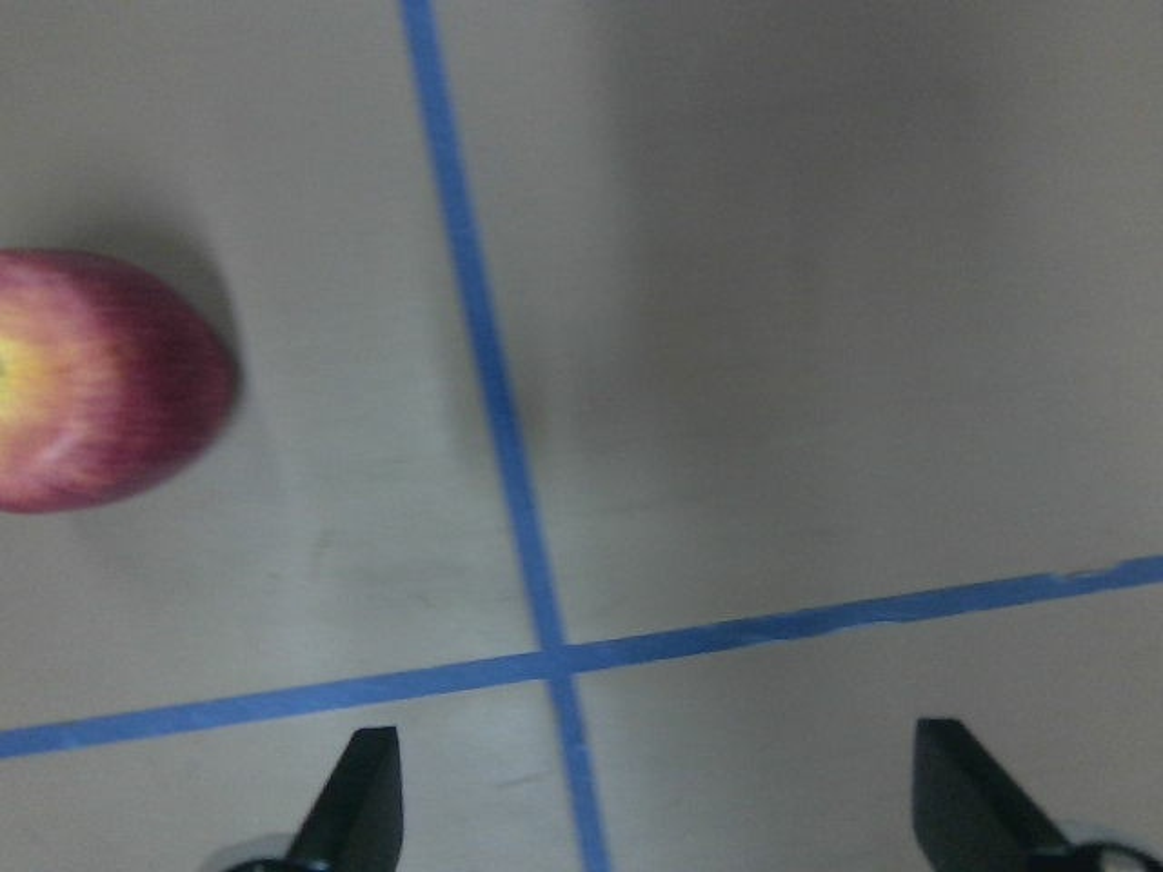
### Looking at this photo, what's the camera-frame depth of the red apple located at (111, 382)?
21.1 centimetres

